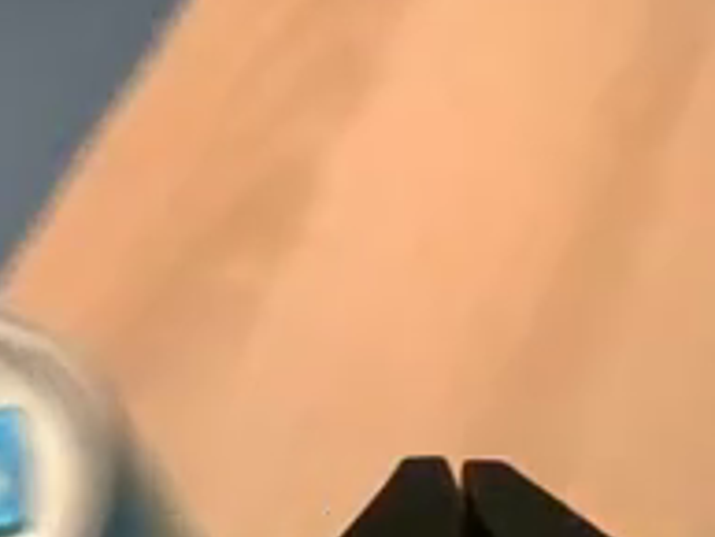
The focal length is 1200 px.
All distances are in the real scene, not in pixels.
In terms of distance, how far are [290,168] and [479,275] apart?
0.065 meters

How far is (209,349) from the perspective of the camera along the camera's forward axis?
0.293 meters

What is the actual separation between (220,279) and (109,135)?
0.223ft

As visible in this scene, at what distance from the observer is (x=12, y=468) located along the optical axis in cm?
11.5

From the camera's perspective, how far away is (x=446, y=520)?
0.090 metres

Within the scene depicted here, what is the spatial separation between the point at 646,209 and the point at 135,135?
14.5 centimetres

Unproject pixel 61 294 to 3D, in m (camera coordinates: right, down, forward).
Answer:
(-0.077, 0.007, 0.312)

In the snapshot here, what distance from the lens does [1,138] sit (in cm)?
41.4

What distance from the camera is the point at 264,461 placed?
10.68 inches

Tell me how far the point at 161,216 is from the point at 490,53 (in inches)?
4.11

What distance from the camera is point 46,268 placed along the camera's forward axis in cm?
31.8

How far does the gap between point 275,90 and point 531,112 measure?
0.074 m

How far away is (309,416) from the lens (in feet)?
0.909

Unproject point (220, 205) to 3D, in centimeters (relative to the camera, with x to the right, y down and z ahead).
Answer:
(-3.7, -1.7, 32.3)

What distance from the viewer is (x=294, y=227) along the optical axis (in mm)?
315

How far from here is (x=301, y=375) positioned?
284 millimetres

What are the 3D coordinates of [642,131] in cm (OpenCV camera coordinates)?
(7.4, -3.6, 31.6)
